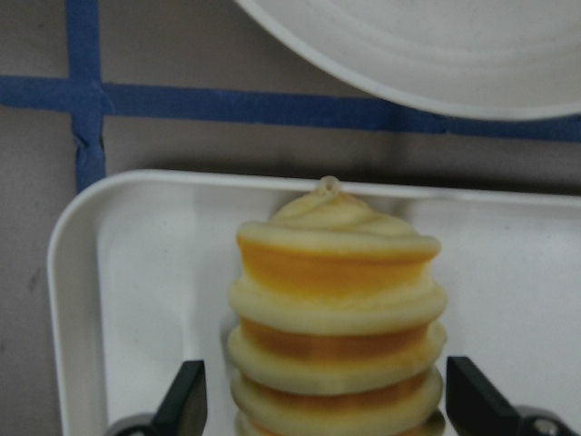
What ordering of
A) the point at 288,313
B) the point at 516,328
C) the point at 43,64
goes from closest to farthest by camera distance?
the point at 288,313 → the point at 43,64 → the point at 516,328

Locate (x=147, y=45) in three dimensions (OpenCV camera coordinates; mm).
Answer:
(-46, -52, 129)

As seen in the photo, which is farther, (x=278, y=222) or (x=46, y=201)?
(x=46, y=201)

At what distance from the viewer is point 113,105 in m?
0.133

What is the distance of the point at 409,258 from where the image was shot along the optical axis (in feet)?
0.360

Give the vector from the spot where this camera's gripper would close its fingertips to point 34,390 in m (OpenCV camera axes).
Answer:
(-0.111, 0.007, 0.001)

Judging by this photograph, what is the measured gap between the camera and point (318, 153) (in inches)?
5.40

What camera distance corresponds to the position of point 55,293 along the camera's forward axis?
13.5 centimetres

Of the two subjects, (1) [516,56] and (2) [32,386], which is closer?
(1) [516,56]

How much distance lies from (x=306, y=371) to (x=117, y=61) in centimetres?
10.8

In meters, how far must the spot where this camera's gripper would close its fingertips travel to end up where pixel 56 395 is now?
0.104

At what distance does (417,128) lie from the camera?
0.444ft

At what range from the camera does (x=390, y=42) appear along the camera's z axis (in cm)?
12.2

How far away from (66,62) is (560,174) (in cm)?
16.3

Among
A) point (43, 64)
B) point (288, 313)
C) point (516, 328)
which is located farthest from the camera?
point (516, 328)

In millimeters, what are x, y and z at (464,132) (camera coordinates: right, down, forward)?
(54, -27, 136)

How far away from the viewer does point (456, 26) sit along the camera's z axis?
12.3 cm

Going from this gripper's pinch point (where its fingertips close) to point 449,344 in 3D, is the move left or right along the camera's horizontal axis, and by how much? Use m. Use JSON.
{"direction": "right", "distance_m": 0.045}

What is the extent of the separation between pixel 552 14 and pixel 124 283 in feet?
0.525

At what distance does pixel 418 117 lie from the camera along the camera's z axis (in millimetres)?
135

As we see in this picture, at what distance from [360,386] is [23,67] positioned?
0.138 m

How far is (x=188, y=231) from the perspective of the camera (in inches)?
5.57

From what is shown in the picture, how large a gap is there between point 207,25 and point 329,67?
0.048 metres

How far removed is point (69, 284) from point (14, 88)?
6.5 centimetres

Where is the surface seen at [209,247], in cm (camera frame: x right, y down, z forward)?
(-3.0, 1.1, 14.3)
